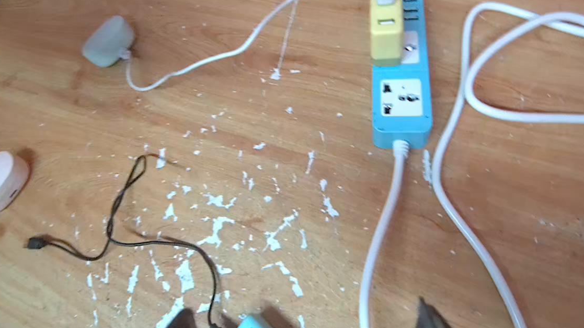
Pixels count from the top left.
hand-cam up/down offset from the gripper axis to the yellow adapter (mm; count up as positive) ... +38
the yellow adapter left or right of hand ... right
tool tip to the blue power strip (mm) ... 243
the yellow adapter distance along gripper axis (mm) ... 230
